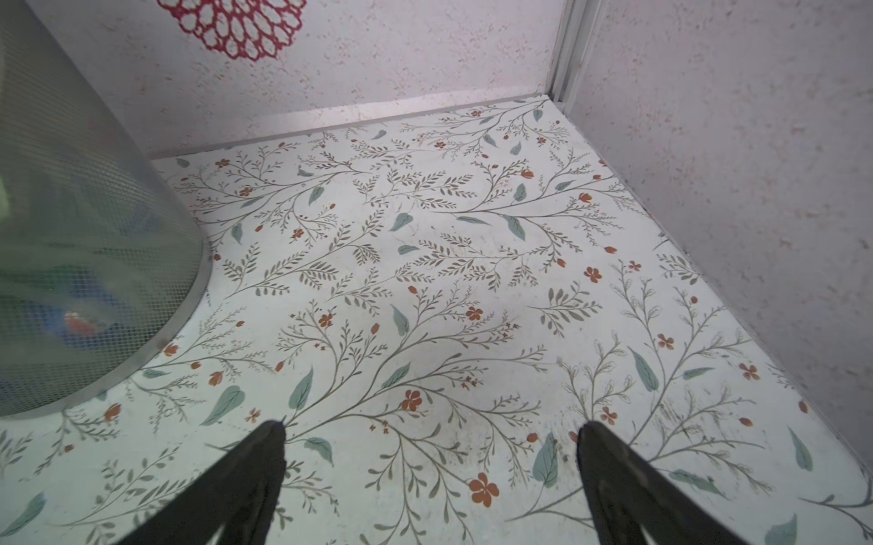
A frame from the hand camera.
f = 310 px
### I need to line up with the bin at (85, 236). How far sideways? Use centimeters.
23.3 centimeters to the left

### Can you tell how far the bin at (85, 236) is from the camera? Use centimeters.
~20.5 centimeters

